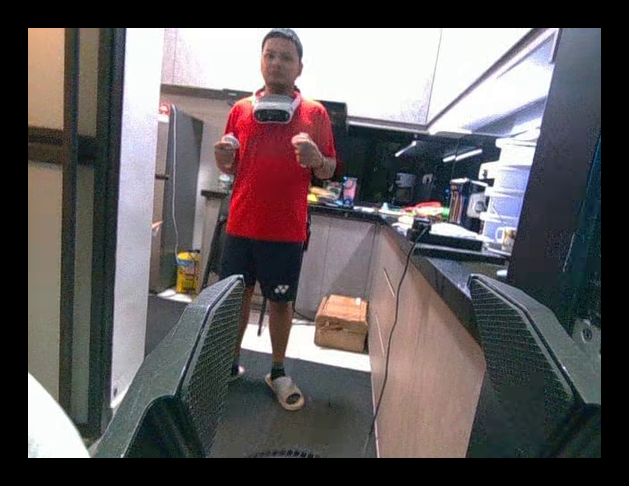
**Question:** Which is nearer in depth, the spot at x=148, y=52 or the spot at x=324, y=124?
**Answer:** The spot at x=148, y=52.

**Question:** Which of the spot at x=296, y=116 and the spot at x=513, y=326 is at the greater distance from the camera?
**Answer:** The spot at x=296, y=116.

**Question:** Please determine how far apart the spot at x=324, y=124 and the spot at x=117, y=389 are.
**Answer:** Roughly 1.28 meters.

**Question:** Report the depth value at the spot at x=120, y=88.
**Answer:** Roughly 1.11 meters.

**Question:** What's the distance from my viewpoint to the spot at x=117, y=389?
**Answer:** Roughly 1.36 meters.

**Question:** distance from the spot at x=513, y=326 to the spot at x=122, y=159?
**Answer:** Roughly 1.31 meters.

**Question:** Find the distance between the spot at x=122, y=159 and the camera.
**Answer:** Roughly 1.19 meters.

